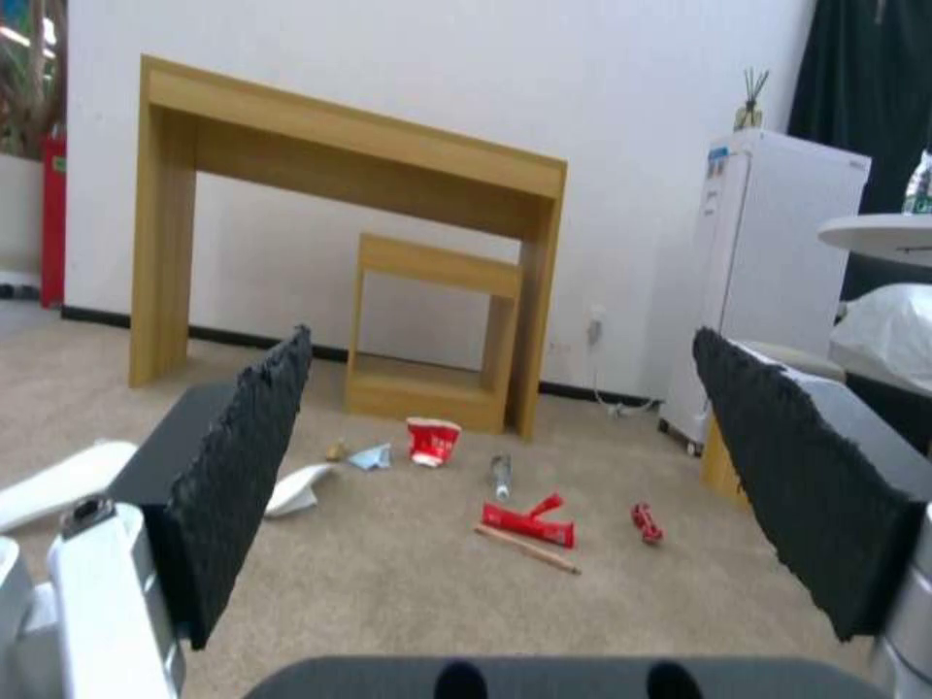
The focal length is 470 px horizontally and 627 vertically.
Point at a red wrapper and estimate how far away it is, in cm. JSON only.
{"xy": [435, 438], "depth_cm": 136.0}
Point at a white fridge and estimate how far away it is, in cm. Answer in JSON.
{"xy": [765, 282], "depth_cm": 180.4}
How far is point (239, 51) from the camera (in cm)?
192.8
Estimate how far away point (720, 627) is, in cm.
95.1
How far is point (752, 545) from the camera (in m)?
1.297
